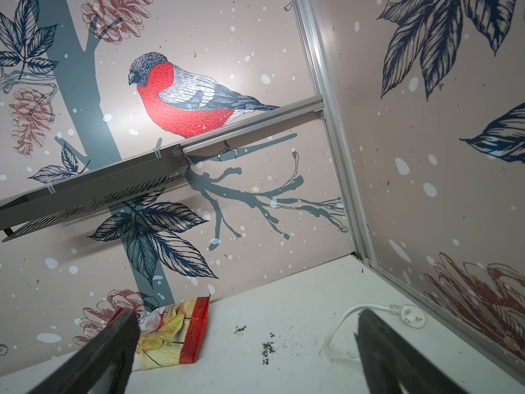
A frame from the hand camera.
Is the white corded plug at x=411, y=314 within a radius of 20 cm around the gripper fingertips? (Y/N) N.
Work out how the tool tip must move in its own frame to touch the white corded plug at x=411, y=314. Right: 27.2 cm, down: 24.1 cm, forward: 17.6 cm.
